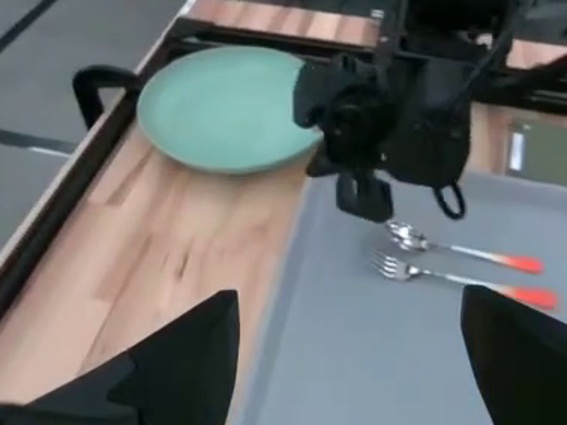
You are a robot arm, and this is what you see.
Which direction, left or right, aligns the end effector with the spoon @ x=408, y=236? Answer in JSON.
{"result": "right"}

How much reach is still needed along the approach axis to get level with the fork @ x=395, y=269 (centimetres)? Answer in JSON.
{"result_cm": 37.1}

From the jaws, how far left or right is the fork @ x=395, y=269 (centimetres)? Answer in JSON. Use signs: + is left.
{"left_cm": -8.4}

